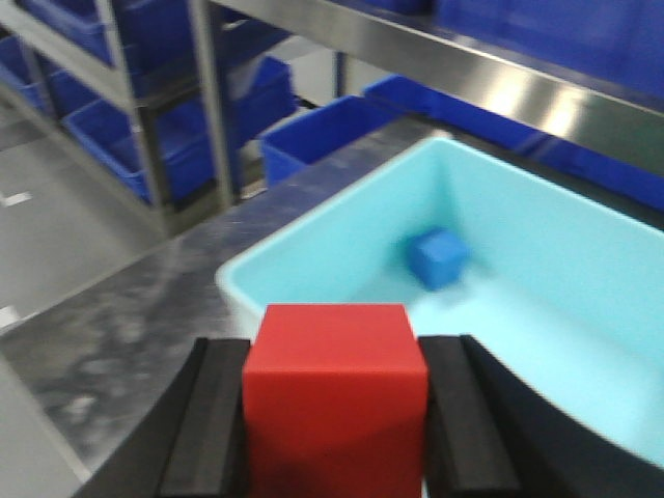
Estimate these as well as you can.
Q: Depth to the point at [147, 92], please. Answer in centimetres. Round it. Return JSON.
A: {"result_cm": 107}
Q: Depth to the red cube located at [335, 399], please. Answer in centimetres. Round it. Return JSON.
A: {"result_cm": 9}
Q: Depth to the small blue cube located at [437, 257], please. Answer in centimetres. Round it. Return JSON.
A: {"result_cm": 42}
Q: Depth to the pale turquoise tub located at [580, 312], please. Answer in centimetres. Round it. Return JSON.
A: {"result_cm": 41}
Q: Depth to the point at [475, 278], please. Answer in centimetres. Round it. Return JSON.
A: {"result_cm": 43}
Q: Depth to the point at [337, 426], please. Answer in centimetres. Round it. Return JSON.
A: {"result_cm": 9}
